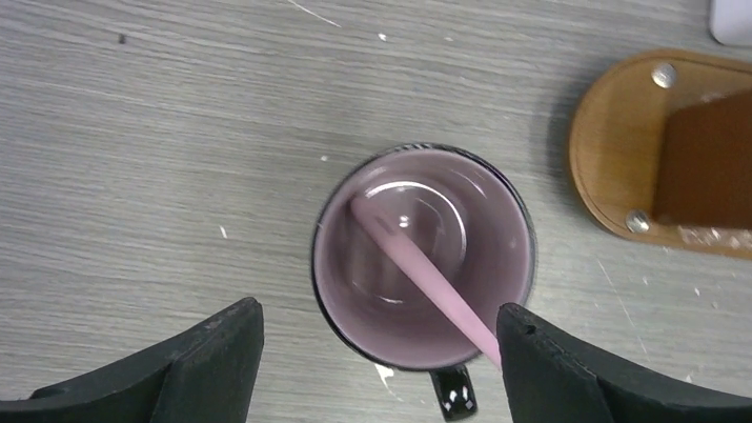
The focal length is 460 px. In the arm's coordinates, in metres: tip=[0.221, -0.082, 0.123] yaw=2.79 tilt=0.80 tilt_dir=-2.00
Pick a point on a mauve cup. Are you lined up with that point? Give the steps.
Mauve cup: at (433, 176)
Where the gripper would land if it went straight down: (367, 280)
Offset right in the image ≈ 0.028 m
Offset up in the image ≈ 0.049 m
Image right, in the arm's axes = (cos(yaw), sin(yaw)) = (cos(2.79), sin(2.79)) = (-0.939, 0.344)
Image up, in the arm's axes = (-sin(yaw), cos(yaw)) = (-0.344, -0.939)
Move = offset right * image right + offset up * image up = 0.028 * (-0.939, 0.344) + 0.049 * (-0.344, -0.939) = (-0.043, -0.036) m
Goal = tip + move = (0.221, -0.082) + (-0.043, -0.036) = (0.178, -0.118) m
Distance to move = sqrt((-0.043)^2 + (-0.036)^2) = 0.056 m
Lined up (within 0.02 m)? 0.056 >= 0.02, so no
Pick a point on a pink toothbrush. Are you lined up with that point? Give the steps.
Pink toothbrush: at (400, 247)
Where the gripper would land if it went straight down: (367, 280)
Offset right in the image ≈ 0.013 m
Offset up in the image ≈ 0.017 m
Image right, in the arm's axes = (cos(yaw), sin(yaw)) = (cos(2.79), sin(2.79)) = (-0.939, 0.344)
Image up, in the arm's axes = (-sin(yaw), cos(yaw)) = (-0.344, -0.939)
Move = offset right * image right + offset up * image up = 0.013 * (-0.939, 0.344) + 0.017 * (-0.344, -0.939) = (-0.018, -0.011) m
Goal = tip + move = (0.221, -0.082) + (-0.018, -0.011) = (0.203, -0.093) m
Distance to move = sqrt((-0.018)^2 + (-0.011)^2) = 0.021 m
Lined up (within 0.02 m)? 0.021 >= 0.02, so no
